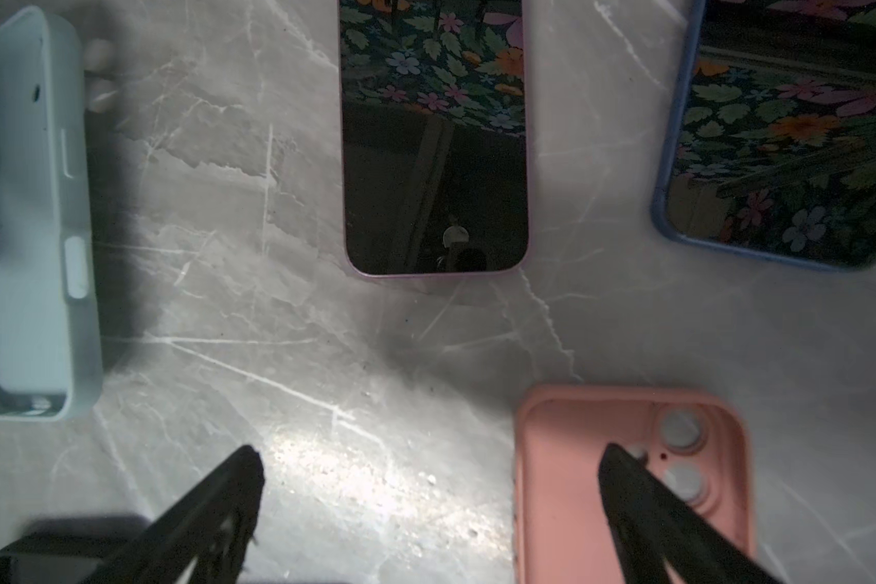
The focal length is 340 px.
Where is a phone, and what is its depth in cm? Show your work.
Location: (429, 23)
Opposite edges: (341, 121), (525, 117)
Size in pixels = √((525 − 341)² + (121 − 117)²) = 184 px
Real size ≈ 7.0 cm
Distance = focal length × real size ÷ size in pixels = 340 × 7.0 ÷ 184 = 12.9 cm
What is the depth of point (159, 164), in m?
0.15
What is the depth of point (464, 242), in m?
0.13
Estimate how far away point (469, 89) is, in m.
0.13
